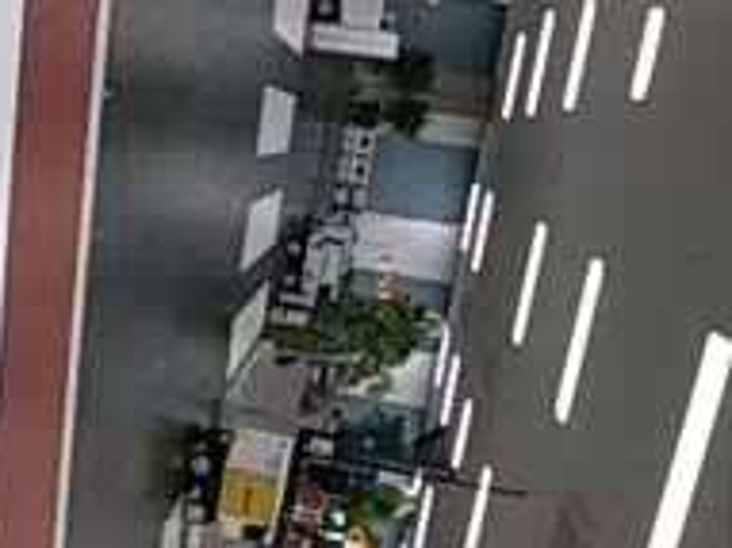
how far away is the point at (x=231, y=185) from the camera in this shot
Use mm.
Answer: 5788 mm
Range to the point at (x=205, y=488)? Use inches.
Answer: 225.0 in
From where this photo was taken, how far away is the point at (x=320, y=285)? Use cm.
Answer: 953.8 cm
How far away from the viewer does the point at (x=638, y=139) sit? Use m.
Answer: 6.039 m
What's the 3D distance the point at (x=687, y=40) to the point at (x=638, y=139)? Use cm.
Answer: 83.6 cm
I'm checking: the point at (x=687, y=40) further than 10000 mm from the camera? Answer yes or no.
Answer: no
